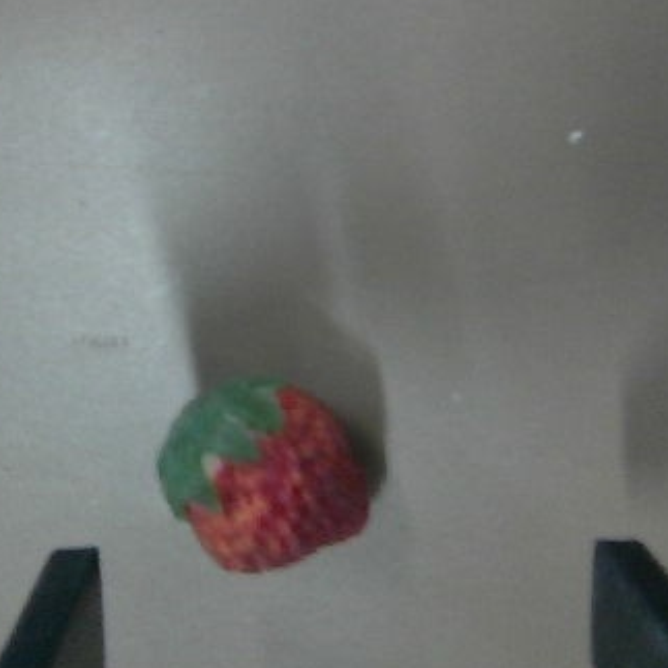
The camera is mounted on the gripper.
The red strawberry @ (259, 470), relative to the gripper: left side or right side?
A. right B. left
B
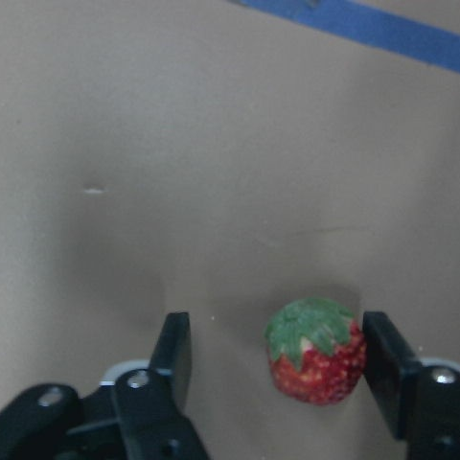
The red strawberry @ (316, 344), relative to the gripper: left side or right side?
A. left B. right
B
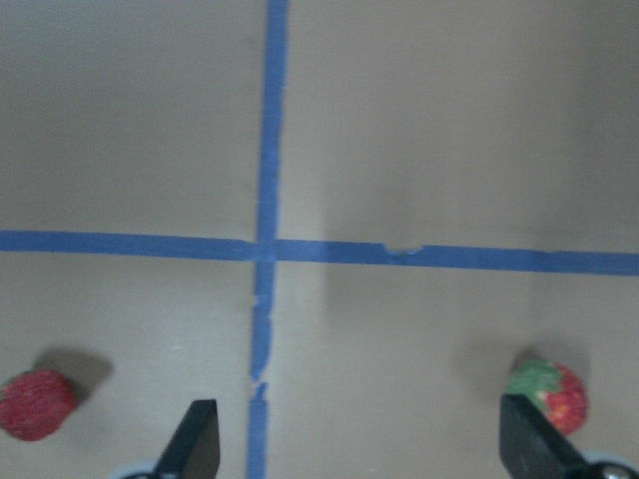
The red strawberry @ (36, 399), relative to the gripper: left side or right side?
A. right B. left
B
